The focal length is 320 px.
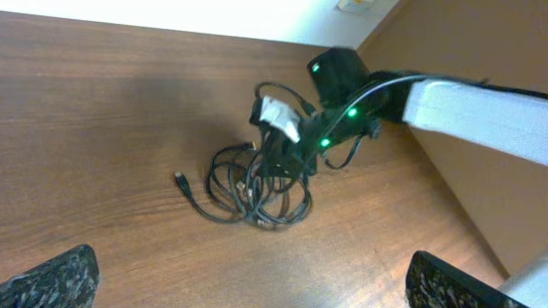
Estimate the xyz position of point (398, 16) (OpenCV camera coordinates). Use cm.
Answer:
(38.6, -42.9, 101.6)

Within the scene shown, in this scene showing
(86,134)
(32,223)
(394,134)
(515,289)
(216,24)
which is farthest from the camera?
(394,134)

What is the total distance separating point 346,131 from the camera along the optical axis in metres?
0.46

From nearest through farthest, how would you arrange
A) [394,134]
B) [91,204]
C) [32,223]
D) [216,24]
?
[32,223] < [91,204] < [216,24] < [394,134]

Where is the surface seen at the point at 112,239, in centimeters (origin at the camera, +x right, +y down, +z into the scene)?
(-21.8, 11.7, 42.7)

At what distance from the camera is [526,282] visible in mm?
342

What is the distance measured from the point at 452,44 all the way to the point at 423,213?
0.48 m

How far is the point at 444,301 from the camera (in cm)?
8.2

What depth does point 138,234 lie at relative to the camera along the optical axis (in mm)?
447

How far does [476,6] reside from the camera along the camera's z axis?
0.86 m

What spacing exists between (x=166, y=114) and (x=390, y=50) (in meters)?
0.78

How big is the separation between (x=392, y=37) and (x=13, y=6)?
38.49 inches

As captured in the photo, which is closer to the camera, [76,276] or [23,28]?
[76,276]

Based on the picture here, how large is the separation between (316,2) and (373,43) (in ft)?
1.09

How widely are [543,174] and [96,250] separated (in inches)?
37.83

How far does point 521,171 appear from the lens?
2.720 feet

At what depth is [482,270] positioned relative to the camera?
82.6 cm

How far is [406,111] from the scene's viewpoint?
0.39 m

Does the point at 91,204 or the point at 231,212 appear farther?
the point at 231,212

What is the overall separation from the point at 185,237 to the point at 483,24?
898 millimetres

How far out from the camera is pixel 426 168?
947 mm

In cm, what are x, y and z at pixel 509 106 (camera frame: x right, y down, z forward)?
(23.1, -4.6, 32.4)

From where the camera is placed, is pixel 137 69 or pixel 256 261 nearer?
pixel 256 261
